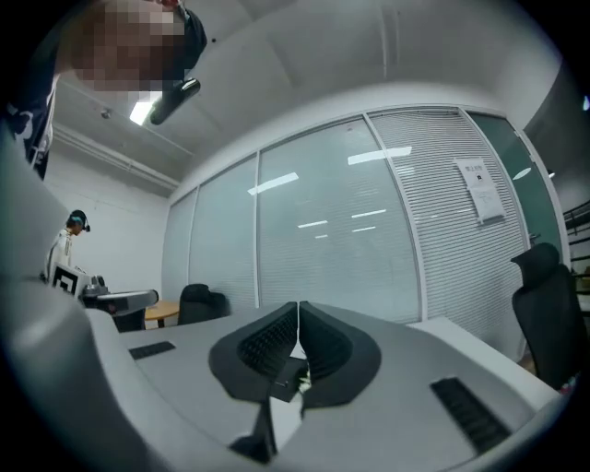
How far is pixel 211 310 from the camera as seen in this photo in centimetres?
101.7

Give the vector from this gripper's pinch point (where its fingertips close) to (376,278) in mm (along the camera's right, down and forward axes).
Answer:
(465, 205, 617)

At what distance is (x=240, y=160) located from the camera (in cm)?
140.5

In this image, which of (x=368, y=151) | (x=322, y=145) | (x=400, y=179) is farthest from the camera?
(x=322, y=145)

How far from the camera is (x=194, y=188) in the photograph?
5.639 ft

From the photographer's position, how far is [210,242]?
132.1 centimetres

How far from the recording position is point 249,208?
1.20m

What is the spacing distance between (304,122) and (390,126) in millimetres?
810

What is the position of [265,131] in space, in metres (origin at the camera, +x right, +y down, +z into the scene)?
(-0.377, -1.203, 1.390)

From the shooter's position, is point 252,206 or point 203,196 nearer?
point 252,206

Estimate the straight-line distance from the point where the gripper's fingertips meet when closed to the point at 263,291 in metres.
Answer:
0.99

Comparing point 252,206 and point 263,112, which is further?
point 263,112

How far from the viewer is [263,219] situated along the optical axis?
3.666 feet

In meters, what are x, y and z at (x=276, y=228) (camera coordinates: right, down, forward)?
(-0.162, -0.047, 1.054)

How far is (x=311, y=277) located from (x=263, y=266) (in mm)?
384

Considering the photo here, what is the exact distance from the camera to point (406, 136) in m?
0.78

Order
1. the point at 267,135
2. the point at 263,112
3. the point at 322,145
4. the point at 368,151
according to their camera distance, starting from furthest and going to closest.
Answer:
the point at 263,112 > the point at 267,135 > the point at 322,145 > the point at 368,151

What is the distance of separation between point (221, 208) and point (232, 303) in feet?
3.11

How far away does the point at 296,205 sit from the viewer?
3.363 feet

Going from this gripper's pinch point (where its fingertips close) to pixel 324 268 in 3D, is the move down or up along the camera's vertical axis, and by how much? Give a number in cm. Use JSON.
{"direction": "down", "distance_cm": 16.4}

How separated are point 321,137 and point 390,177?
0.69m

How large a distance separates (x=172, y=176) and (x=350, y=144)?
141.89 inches

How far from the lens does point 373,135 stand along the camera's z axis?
0.89 m

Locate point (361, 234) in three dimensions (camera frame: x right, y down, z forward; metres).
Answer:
(0.394, 0.002, 0.807)

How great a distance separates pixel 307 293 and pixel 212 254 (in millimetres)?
1024

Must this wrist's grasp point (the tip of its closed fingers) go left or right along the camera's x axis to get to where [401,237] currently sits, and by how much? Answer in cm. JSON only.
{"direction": "right", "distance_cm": 62.0}

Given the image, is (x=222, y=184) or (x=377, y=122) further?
(x=222, y=184)
